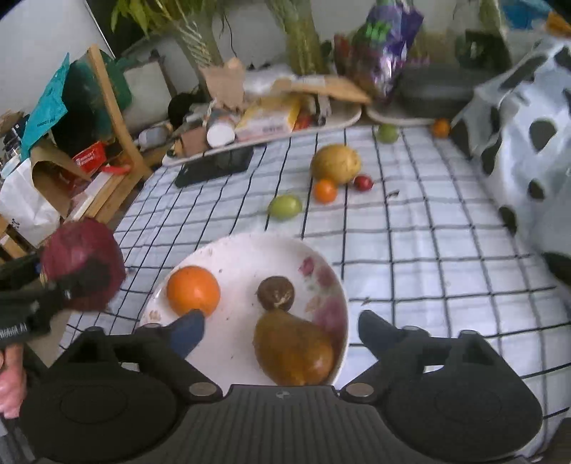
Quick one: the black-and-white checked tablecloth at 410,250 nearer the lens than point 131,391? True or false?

False.

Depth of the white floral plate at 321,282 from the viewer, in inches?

8.8 in.

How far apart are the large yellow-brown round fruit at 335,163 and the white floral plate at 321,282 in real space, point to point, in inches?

5.6 in.

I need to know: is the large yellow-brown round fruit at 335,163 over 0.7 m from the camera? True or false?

False.

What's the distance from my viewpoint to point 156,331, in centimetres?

9.3 cm.

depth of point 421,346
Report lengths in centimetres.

7.3 cm.

